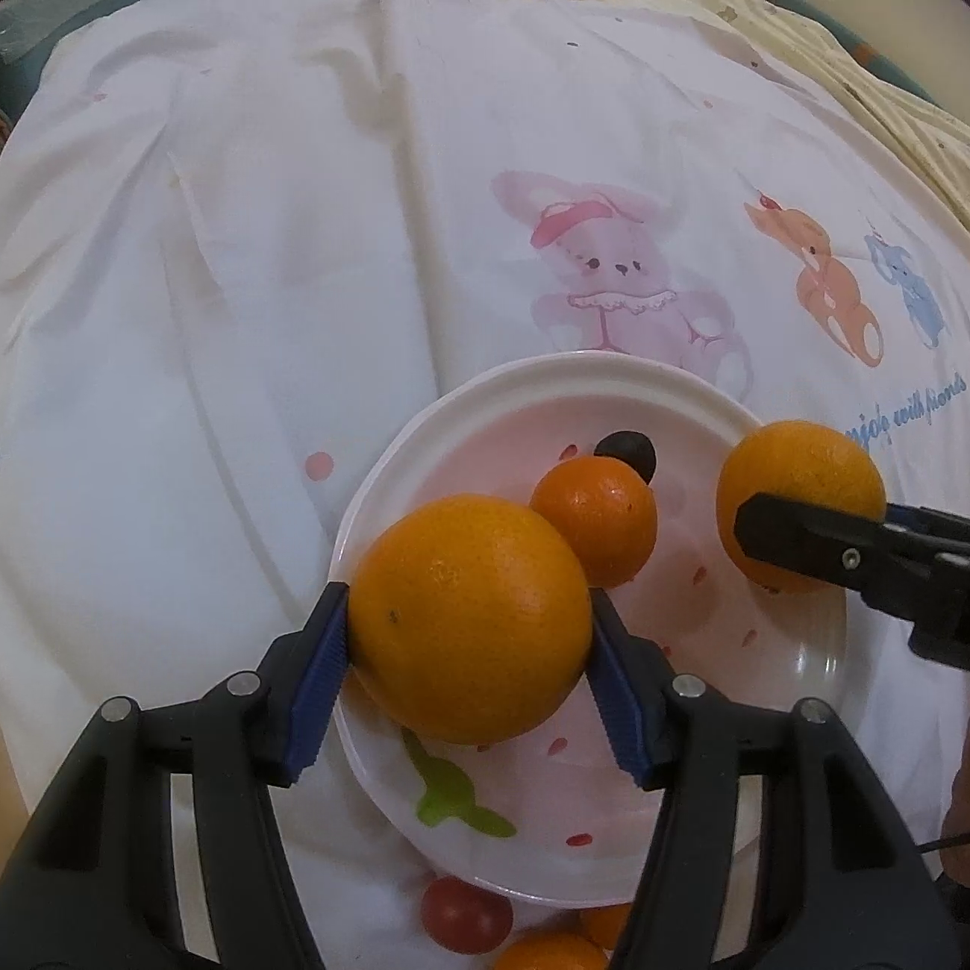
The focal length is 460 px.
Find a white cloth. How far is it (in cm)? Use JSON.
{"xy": [260, 227], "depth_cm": 17.3}
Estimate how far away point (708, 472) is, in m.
0.173
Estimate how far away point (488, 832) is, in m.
0.111
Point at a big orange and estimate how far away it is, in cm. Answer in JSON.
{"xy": [471, 631], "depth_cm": 8.9}
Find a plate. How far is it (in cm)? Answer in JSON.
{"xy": [537, 816], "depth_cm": 12.2}
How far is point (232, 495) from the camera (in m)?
0.140
